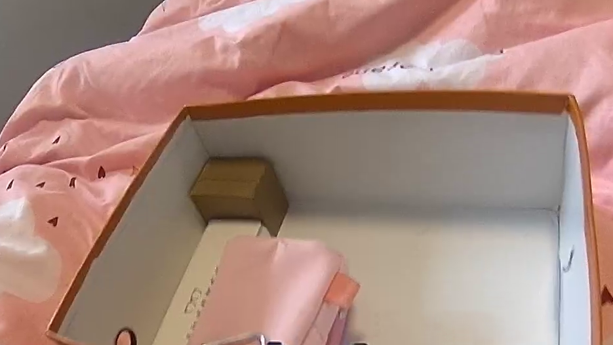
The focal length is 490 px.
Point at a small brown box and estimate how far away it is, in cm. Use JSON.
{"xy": [233, 188], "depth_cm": 38.4}
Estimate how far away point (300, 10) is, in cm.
48.9
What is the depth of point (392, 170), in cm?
37.3
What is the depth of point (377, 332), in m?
0.34
